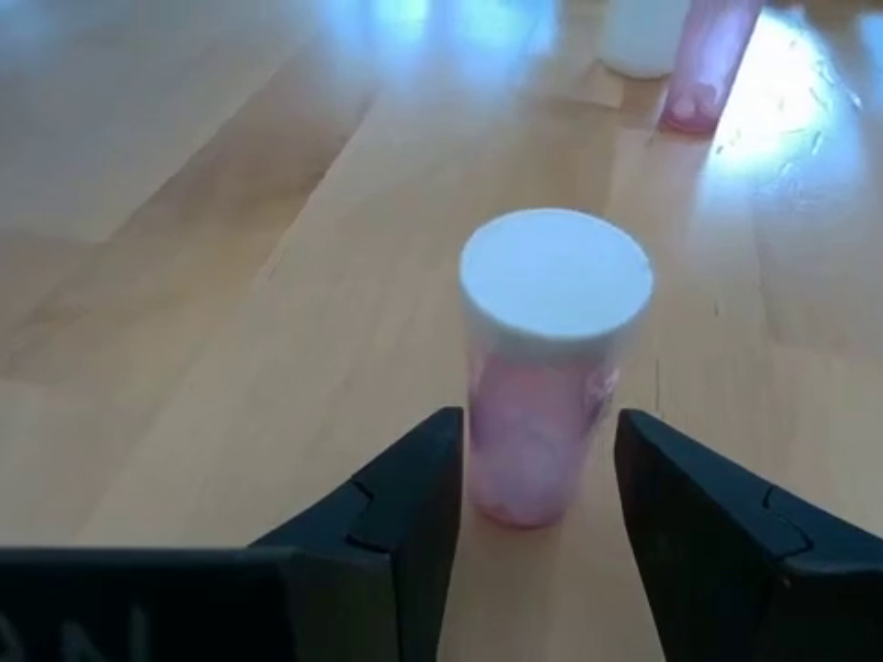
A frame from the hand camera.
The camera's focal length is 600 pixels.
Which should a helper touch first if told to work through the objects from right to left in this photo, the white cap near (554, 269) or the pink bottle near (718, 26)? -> the pink bottle
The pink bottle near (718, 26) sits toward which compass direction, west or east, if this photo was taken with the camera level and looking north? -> east
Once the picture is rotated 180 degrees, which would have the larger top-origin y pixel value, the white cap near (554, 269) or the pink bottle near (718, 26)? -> the pink bottle
